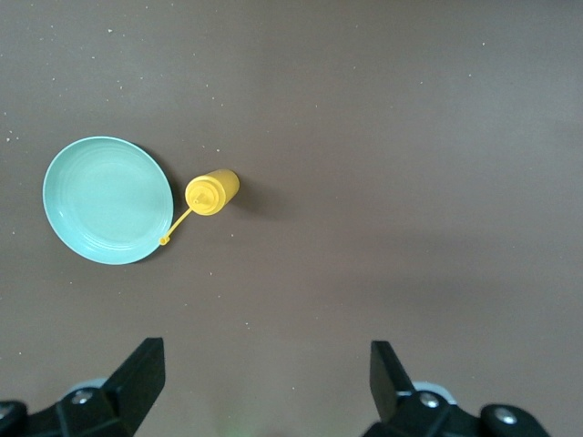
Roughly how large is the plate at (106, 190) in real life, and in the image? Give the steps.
True size ≈ 19.6 cm
Opposite edges: (47, 170), (167, 230)
Apparent size = √((167 − 47)² + (230 − 170)²) = 134 px
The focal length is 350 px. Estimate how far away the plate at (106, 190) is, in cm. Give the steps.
Depth = focal length × true size ÷ apparent size = 350 × 19.6 ÷ 134 = 51.2 cm
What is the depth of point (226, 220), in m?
0.57
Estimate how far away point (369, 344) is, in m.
0.61
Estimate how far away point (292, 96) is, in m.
0.53
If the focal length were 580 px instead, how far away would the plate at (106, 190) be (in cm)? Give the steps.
Depth = focal length × true size ÷ apparent size = 580 × 19.6 ÷ 134 = 84.8 cm
